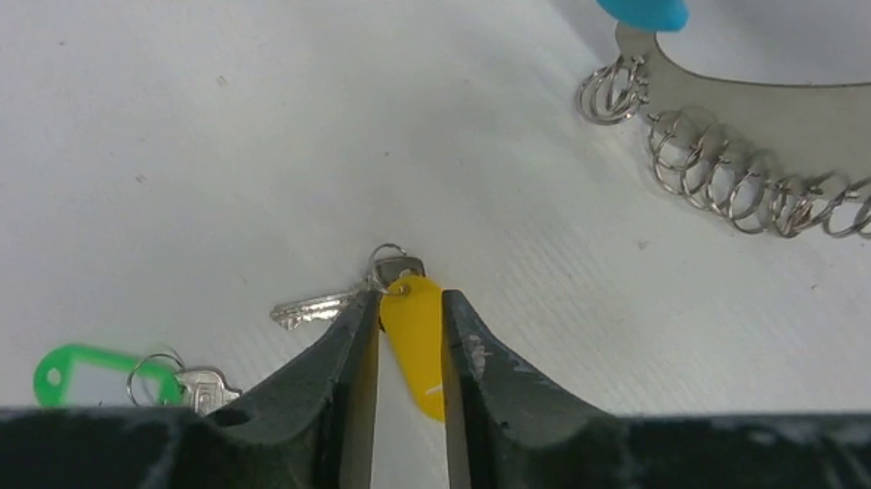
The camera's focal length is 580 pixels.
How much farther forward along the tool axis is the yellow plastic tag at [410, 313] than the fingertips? ~16 mm.
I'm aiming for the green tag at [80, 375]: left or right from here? Left.
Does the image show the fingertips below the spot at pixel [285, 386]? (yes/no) No.
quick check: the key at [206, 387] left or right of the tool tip Left.
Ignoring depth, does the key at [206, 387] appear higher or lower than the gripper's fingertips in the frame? Lower.
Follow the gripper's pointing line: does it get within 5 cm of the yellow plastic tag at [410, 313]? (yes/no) Yes.
